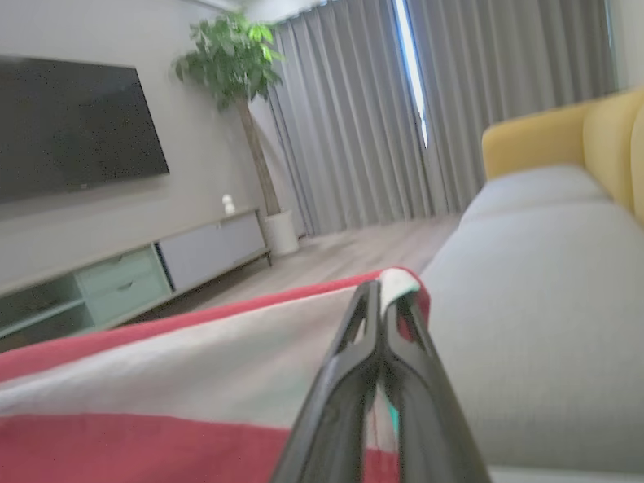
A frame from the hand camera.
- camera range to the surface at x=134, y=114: 2.78 metres.
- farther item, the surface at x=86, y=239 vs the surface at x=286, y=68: The surface at x=286, y=68.
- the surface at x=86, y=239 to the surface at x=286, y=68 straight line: 2.46 metres.
